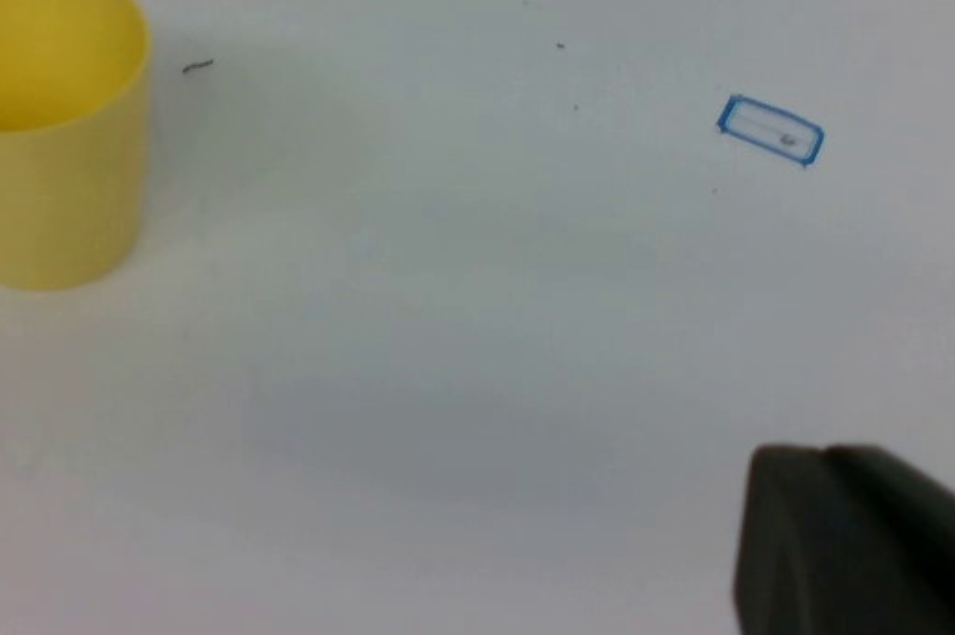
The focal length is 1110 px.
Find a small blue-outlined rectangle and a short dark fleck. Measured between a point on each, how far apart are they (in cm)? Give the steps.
Small blue-outlined rectangle: at (771, 128), depth ≈ 45.8 cm
Short dark fleck: at (200, 65), depth ≈ 44.4 cm
Difference in the image plane ≈ 23.2 cm
Depth difference = 45.8 − 44.4 = 1.4 cm
Total distance = √(difference in the image plane² + depth difference²) = √(23.2² + 1.4²) = 23.2 cm
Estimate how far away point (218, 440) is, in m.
0.338
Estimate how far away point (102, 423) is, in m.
0.337
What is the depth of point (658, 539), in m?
0.331
